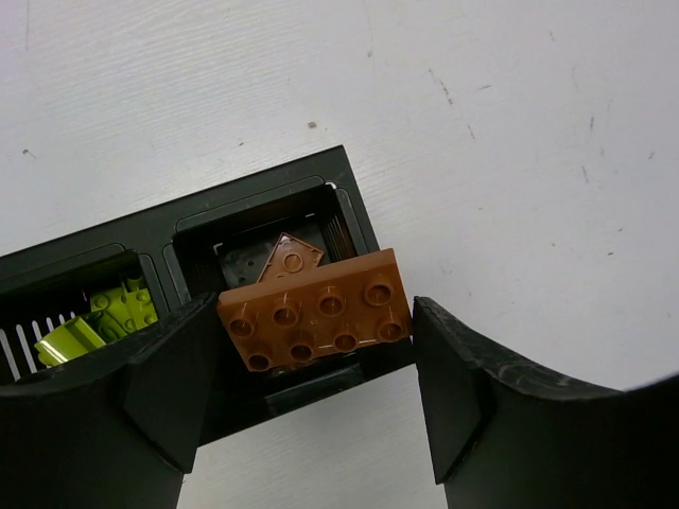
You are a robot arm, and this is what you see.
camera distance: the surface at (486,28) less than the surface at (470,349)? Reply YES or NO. NO
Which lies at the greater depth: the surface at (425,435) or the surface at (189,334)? the surface at (425,435)
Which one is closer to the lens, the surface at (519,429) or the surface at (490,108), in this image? the surface at (519,429)
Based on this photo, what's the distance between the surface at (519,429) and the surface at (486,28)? 14.2 inches
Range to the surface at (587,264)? 13.5 inches
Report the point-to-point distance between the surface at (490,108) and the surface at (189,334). 12.3 inches
